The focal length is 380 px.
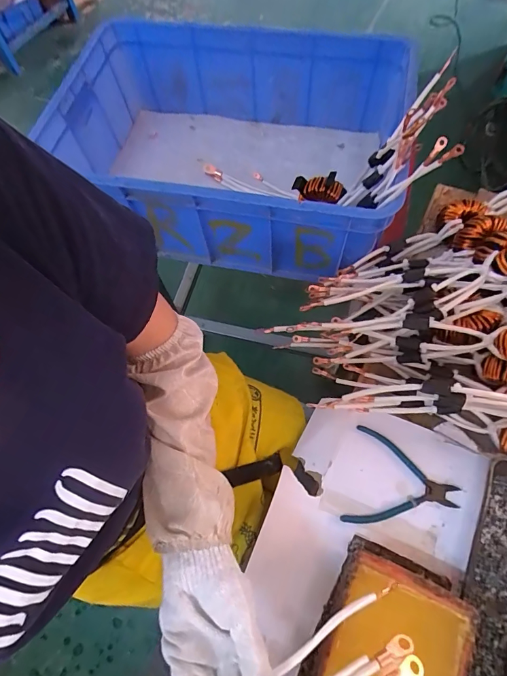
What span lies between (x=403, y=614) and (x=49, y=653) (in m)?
1.15

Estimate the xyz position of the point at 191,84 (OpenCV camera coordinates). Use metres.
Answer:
(-0.141, -0.576, 0.873)

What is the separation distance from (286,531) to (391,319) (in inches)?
12.21

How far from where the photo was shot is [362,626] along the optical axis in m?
0.40

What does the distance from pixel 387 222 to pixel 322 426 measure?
303mm

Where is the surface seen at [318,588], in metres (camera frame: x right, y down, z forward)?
(0.079, 0.305, 0.467)

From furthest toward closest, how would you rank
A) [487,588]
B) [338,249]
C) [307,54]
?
[307,54], [338,249], [487,588]

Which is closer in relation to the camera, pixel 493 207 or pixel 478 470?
pixel 478 470

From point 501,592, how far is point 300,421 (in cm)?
30.7

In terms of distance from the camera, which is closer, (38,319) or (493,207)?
(38,319)

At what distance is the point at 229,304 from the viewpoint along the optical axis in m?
1.69

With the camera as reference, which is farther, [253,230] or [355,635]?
[253,230]

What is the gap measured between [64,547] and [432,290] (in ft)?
1.62

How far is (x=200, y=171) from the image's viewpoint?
0.85m

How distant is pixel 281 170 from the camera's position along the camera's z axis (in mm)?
833

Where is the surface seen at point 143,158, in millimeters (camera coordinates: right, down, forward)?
(-269, -436, 934)

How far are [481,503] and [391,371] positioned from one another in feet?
0.65

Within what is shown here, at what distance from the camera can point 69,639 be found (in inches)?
42.63

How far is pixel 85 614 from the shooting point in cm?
111.6

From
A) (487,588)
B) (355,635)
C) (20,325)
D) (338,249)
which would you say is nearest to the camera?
(20,325)

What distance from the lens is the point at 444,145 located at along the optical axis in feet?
1.46

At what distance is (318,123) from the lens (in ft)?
2.81

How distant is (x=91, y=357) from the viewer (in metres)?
0.24
